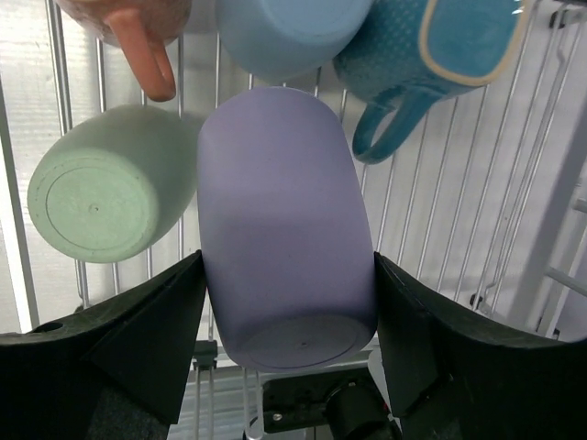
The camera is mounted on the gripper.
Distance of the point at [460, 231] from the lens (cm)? Looks like 38.3 cm.
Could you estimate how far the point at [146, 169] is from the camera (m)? 0.155 m.
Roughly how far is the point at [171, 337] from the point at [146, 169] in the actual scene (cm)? I get 7.9 cm.
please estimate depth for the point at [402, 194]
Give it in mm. Looks like 354 mm.
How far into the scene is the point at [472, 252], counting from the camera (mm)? It's about 397 mm away.
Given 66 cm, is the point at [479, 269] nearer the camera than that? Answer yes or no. yes
